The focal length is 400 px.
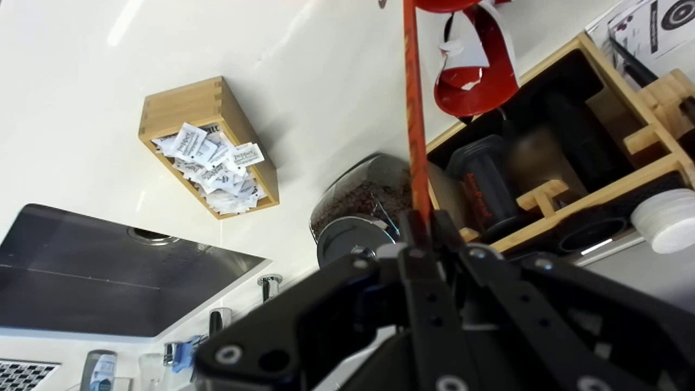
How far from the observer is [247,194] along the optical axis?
0.499m

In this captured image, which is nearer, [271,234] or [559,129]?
[559,129]

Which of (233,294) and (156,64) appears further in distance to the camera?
(233,294)

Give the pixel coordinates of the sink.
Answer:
[108, 277]

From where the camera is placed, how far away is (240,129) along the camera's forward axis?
0.446 m

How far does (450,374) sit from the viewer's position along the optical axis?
0.071 meters

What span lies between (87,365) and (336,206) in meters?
1.053

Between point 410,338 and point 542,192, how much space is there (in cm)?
41.1

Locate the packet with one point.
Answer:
[415,108]

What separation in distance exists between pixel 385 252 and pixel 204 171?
35.1 cm

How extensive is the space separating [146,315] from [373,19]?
1102mm

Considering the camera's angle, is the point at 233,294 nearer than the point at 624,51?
No

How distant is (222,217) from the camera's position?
0.541 m

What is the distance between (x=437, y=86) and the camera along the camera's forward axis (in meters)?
0.359

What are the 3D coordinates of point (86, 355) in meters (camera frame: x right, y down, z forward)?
(-0.753, 0.453, 1.136)

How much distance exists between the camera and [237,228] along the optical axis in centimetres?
69.0

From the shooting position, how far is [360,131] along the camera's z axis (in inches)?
21.29

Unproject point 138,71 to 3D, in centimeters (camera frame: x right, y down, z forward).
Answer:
(-21.8, -12.9, 41.0)

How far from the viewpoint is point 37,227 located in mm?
786
